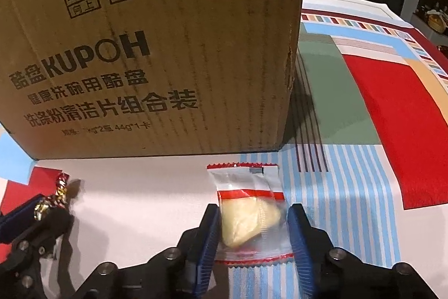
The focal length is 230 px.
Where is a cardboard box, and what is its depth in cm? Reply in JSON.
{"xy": [145, 29], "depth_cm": 7.4}
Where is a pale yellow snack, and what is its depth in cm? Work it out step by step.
Position in the image: (245, 217)
Endpoints: (248, 197), (252, 237)
Apparent span = √((252 − 248)² + (237 − 197)²) = 40 px
Physical span ≈ 2.1 cm
Depth = focal length × physical span ÷ apparent span = 230 × 2.1 ÷ 40 = 12.1 cm
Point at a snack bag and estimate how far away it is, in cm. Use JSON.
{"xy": [249, 190], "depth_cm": 12.4}
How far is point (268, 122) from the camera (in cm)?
12.6
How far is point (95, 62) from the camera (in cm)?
8.1
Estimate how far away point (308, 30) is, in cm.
27.5
